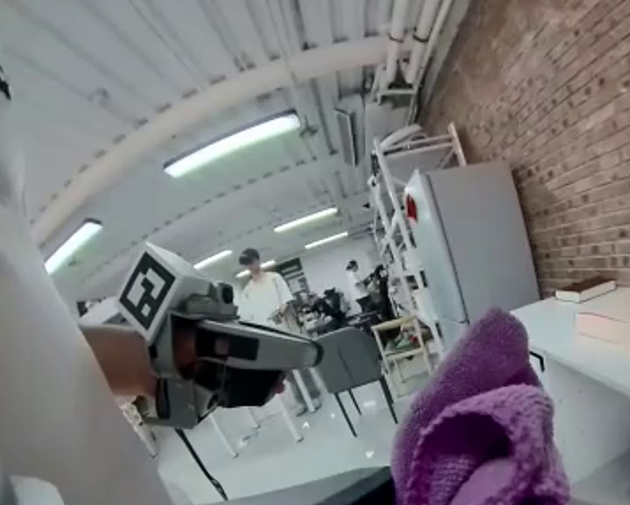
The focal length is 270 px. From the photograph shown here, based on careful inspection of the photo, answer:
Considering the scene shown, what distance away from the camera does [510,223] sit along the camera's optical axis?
1276 millimetres

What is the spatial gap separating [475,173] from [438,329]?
3.791ft

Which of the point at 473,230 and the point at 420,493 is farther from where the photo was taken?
the point at 473,230

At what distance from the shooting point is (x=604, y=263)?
0.73 meters

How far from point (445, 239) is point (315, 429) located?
6.527ft

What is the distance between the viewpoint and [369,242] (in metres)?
4.85

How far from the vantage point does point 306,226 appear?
17.362ft

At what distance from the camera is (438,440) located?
5.8cm

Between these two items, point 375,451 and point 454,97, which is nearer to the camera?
point 375,451

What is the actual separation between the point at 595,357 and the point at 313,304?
170.94 inches

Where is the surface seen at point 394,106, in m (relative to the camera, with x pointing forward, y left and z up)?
(2.576, -0.685, 1.483)

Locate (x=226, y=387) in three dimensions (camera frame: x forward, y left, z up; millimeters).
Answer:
(243, 92, -122)

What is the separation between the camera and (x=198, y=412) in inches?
9.04

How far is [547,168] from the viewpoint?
41.30 inches

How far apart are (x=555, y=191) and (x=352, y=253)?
393.4 centimetres

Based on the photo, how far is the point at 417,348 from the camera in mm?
2042

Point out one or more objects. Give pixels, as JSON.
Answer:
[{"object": "purple cloth", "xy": [470, 465]}]

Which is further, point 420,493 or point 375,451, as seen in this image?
point 375,451
